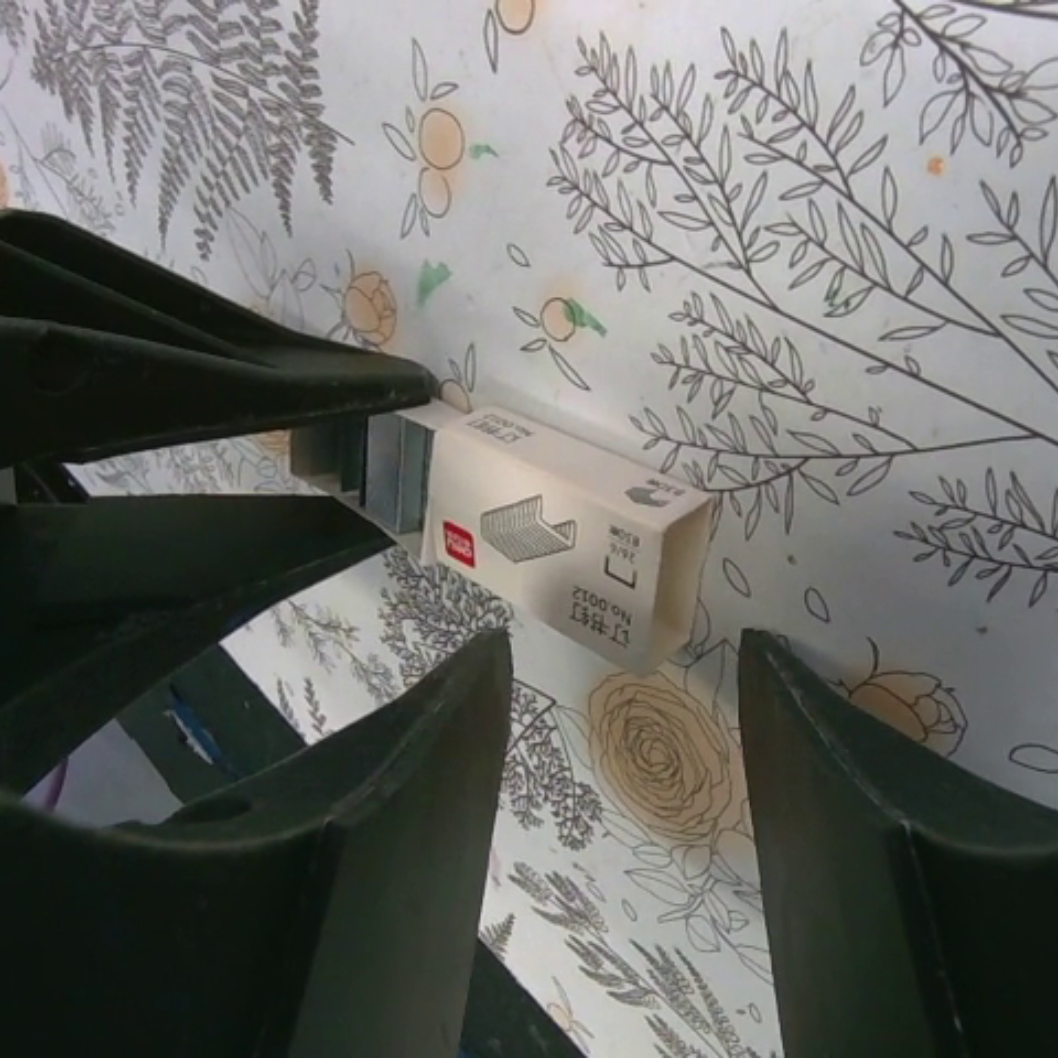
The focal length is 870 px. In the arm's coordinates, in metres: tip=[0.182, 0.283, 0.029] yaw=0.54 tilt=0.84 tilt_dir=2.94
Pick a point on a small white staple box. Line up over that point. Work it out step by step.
Small white staple box: pixel (594, 541)
Where the gripper would land: (626, 647)
Error right in the image ≈ -0.008 m
Error up in the image ≈ 0.019 m
Image right, in the arm's axes = (cos(yaw), sin(yaw)) = (cos(0.54), sin(0.54)) = (0.858, 0.514)
Image up, in the arm's axes = (-sin(yaw), cos(yaw)) = (-0.514, 0.858)
Move = error right * image right + error up * image up = -0.008 * (0.858, 0.514) + 0.019 * (-0.514, 0.858) = (-0.017, 0.012) m
Target = tip + move = (0.182, 0.283) + (-0.017, 0.012) = (0.165, 0.295) m
Length of the move = sqrt((-0.017)^2 + 0.012^2) = 0.021 m
Already lined up (within 0.02 m)? 0.021 >= 0.02, so no
